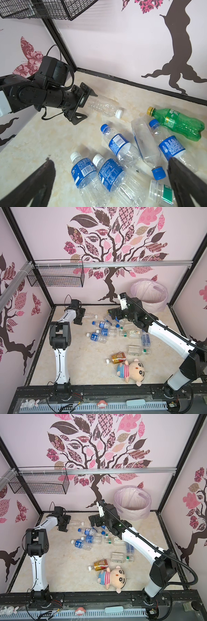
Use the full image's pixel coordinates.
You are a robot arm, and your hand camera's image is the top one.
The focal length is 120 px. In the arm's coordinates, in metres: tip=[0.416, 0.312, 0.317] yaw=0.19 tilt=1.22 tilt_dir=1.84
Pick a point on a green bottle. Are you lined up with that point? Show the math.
Green bottle: at (181, 123)
Going straight down, the gripper lands at: (135, 196)
Gap right in the image ≈ 0.162 m
Gap up in the image ≈ 0.149 m
Image right, in the arm's axes = (cos(yaw), sin(yaw)) = (cos(0.19), sin(0.19)) = (0.982, 0.189)
Image up, in the arm's axes = (-sin(yaw), cos(yaw)) = (-0.189, 0.982)
Move = gap right × image right + gap up × image up = 0.162 × (0.982, 0.189) + 0.149 × (-0.189, 0.982) = (0.131, 0.177) m
New position = tip + move = (0.416, 0.312) + (0.131, 0.177) = (0.547, 0.489) m
Distance to move = √(0.131² + 0.177²) = 0.220 m
Lined up (within 0.02 m)? 0.220 ≥ 0.02, so no
